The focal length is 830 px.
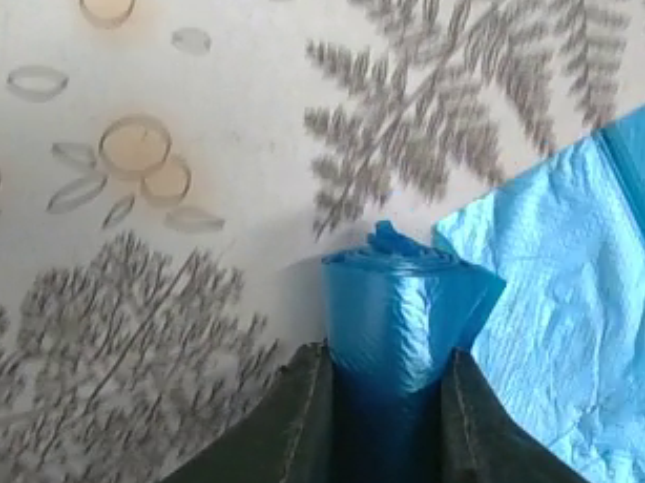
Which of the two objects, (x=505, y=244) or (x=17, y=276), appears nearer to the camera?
(x=17, y=276)

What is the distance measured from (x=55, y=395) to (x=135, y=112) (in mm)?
50

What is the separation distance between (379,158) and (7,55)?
0.211 feet

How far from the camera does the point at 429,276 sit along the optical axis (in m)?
0.13

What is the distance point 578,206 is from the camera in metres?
0.17

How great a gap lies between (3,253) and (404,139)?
7.2cm

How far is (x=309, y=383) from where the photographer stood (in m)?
0.12

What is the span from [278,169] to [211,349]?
3.4cm

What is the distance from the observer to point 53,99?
0.14 meters

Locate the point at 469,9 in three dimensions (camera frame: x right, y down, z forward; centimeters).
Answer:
(2.8, -4.4, 15.5)

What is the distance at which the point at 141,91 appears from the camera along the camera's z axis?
0.14 m

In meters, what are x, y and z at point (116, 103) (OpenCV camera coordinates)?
(-0.034, -0.023, 0.141)

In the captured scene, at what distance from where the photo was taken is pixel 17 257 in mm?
139

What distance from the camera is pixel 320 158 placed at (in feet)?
0.49

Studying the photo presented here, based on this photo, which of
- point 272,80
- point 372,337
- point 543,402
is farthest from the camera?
point 543,402

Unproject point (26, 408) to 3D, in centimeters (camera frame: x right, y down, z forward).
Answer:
(-5.0, 2.8, 14.2)

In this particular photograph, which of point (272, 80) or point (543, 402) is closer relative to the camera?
point (272, 80)

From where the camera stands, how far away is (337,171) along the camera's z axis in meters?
0.15

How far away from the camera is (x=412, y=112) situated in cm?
15.4

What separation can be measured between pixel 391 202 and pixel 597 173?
0.149ft

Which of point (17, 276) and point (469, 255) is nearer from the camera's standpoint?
point (17, 276)

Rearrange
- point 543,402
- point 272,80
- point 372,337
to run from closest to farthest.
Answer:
1. point 372,337
2. point 272,80
3. point 543,402

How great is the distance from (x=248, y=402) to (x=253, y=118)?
5.1cm
